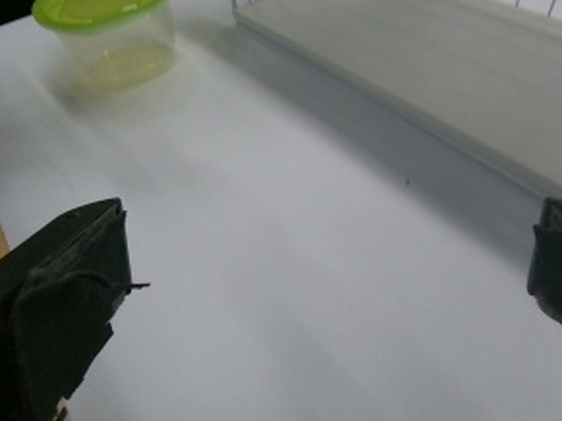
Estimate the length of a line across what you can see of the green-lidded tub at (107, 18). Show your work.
Physical size ≈ 8.3 cm
Edge pixels: (62, 44), (171, 10)
Apparent size = √((171 - 62)² + (44 - 10)²) = 114 px
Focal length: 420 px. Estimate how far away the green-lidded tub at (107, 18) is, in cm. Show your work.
Depth = focal length · physical size / apparent size = 420 · 8.3 / 114 = 30.6 cm
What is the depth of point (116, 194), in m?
0.260
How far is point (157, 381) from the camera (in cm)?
18.5
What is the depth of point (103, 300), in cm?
7.6
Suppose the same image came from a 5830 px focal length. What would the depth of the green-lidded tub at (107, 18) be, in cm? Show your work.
Depth = focal length · physical size / apparent size = 5830 · 8.3 / 114 = 424.5 cm
